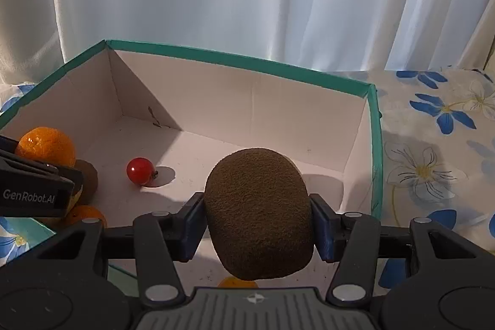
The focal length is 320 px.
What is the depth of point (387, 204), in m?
0.29
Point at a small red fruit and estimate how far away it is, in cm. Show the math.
Position in the image: (141, 172)
Endpoints: (132, 159), (148, 182)
Span in the image = sqrt((148 - 132)^2 + (182 - 159)^2) = 28 px
Physical span: about 2.7 cm
Depth = focal length * physical span / span in the image = 320 * 2.7 / 28 = 30.9 cm
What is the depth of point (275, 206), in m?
0.11
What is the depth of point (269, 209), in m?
0.11
